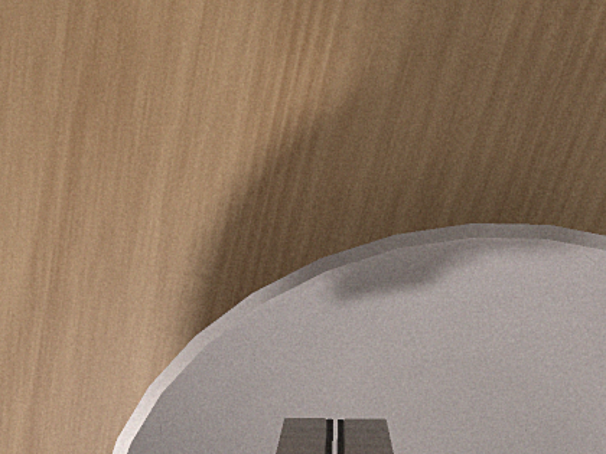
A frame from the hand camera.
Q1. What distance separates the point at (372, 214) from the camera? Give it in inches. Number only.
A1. 6.2

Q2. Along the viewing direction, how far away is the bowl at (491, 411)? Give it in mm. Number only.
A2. 173

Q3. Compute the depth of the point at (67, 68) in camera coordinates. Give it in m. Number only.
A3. 0.148

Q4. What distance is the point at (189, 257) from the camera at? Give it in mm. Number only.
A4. 163

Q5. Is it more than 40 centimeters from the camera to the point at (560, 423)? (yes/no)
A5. no

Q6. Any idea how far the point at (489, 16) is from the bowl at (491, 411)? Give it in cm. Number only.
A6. 11.0

